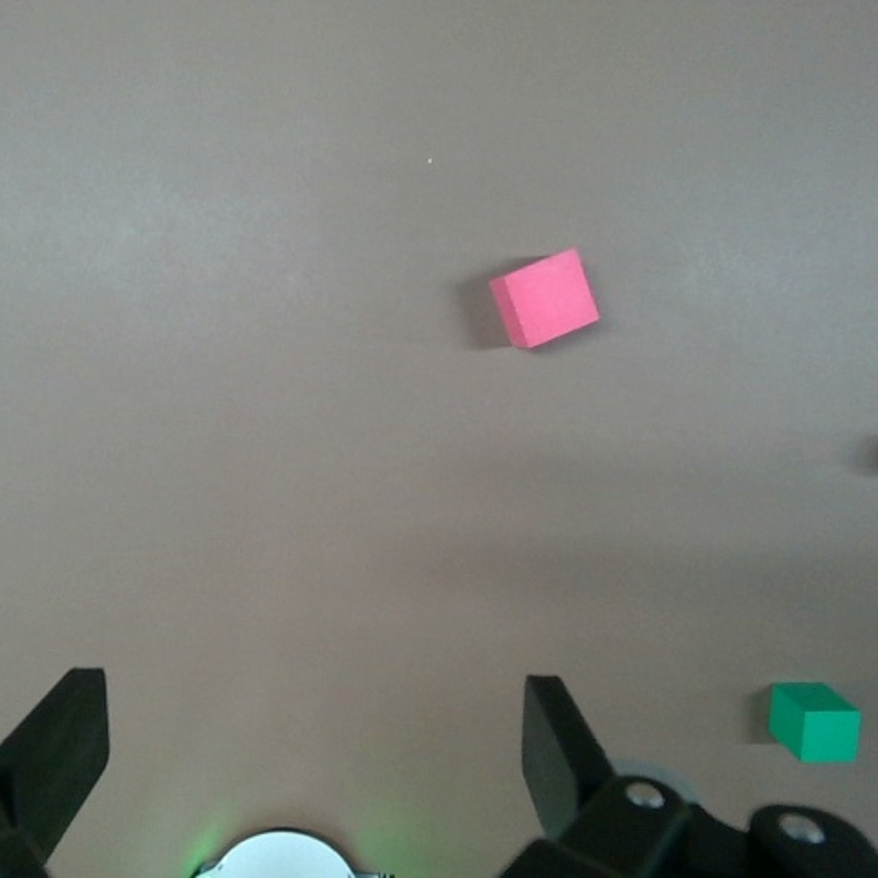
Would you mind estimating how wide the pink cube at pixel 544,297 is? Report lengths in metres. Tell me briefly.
Somewhere near 0.068 m.
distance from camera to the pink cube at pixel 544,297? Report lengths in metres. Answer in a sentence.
It's roughly 0.547 m from the lens.
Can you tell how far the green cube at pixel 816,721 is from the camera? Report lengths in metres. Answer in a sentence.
I'd estimate 0.616 m.
